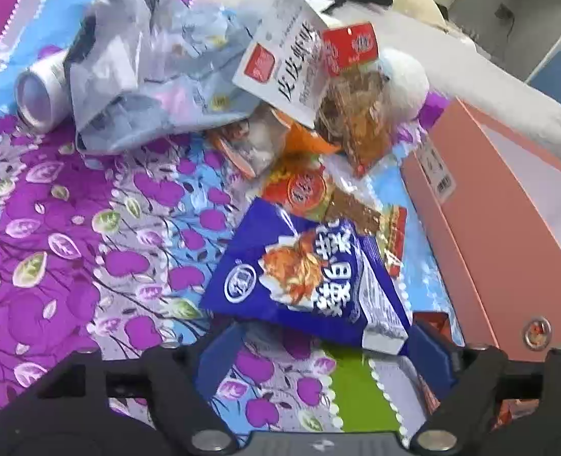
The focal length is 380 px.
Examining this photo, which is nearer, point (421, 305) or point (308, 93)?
point (421, 305)

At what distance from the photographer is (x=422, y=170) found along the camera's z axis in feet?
1.33

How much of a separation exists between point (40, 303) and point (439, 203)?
0.36 meters

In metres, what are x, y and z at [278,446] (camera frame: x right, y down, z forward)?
(-0.001, 0.037, 0.059)

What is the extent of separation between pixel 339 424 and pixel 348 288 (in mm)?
83

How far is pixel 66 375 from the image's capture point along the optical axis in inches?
3.18

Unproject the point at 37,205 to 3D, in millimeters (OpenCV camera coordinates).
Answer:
(-161, -16, 217)

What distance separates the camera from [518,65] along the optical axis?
1728 mm

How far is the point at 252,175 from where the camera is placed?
309 millimetres

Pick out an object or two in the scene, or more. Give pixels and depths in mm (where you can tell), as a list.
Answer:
- crumpled plastic bag (147, 70)
- white packet (285, 65): 341 mm
- blue packet (306, 275): 222 mm
- silver can (40, 93): 249 mm

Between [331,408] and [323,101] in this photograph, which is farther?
[323,101]

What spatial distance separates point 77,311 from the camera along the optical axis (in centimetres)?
18.8

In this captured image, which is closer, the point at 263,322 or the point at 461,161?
the point at 263,322

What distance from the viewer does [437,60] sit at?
0.69 metres

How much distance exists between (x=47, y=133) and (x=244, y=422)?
26.1 cm

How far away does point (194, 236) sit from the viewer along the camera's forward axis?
0.27 meters

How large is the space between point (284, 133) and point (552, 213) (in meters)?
0.47

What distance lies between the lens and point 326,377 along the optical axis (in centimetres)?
22.4
